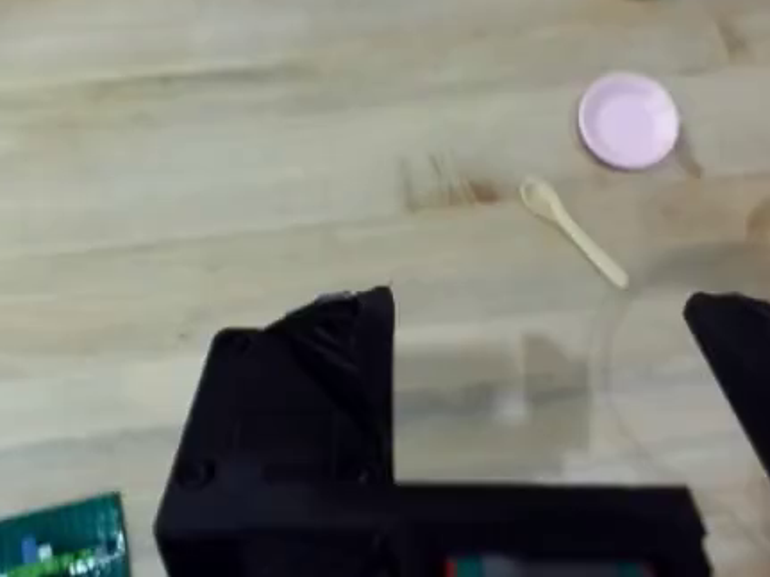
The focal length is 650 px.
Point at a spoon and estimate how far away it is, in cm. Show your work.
Pixel: (540, 199)
Edges: (524, 182), (627, 285)
Span in the image = sqrt((627 - 524)^2 + (285 - 182)^2) = 146 px
Real span ≈ 11.2 cm
Depth = focal length * real span / span in the image = 650 * 11.2 / 146 = 49.9 cm
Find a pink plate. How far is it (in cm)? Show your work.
Pixel: (627, 113)
Edges: (579, 121), (679, 121)
Span in the image = 679 - 579 = 100 px
Real span ≈ 7.9 cm
Depth = focal length * real span / span in the image = 650 * 7.9 / 100 = 51.4 cm
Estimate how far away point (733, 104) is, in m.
0.531
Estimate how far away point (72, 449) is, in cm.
46.5
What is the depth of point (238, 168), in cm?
50.8
